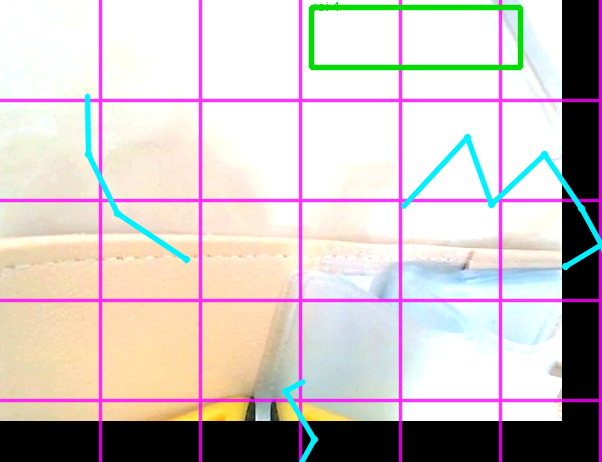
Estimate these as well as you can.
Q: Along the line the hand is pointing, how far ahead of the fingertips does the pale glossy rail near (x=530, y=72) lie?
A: Around 2.7 cm
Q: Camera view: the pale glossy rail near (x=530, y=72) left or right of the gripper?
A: Right
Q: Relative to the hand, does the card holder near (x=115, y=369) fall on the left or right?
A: Left
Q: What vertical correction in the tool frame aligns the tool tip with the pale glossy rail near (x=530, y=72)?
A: 6.8 cm up
